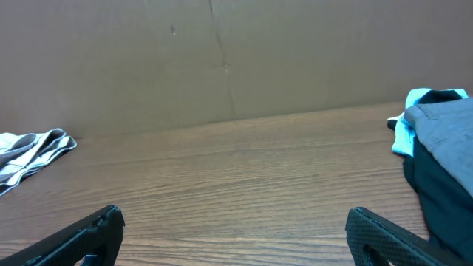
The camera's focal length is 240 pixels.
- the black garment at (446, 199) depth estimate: 11 in.
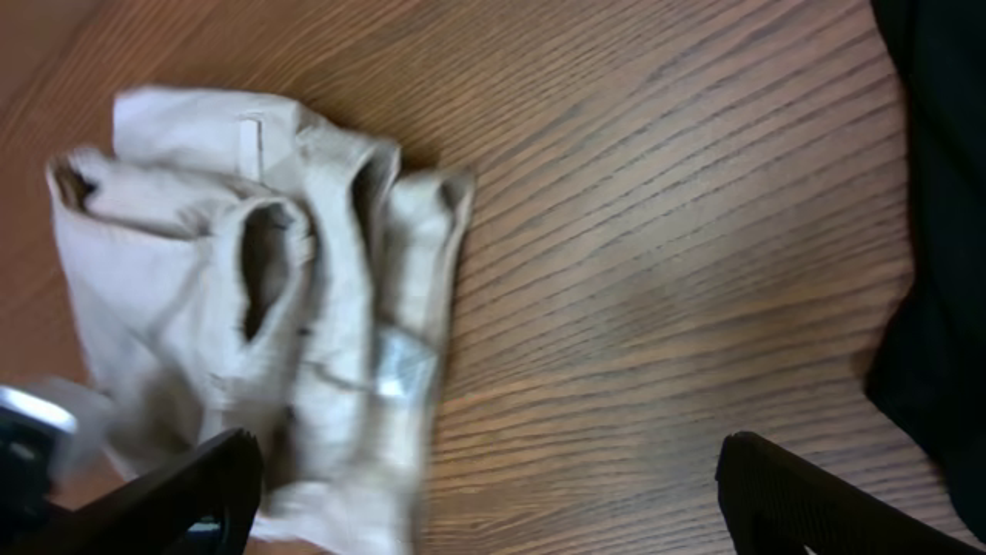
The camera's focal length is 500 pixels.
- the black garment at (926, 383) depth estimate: 8 in.
